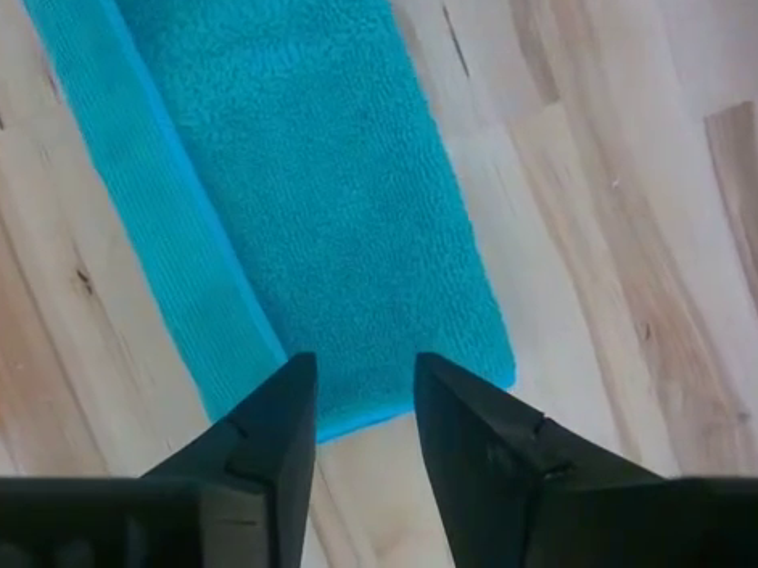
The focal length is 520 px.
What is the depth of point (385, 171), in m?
0.20
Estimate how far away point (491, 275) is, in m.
0.21
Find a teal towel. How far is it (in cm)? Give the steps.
Pixel: (243, 94)
Edges: (133, 237), (432, 123)
Apparent size = √((432 − 133)² + (237 − 123)²) = 320 px
Actual size ≈ 12.6 cm
Depth = focal length × actual size ÷ apparent size = 520 × 12.6 ÷ 320 = 20.5 cm
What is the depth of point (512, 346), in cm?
21.0
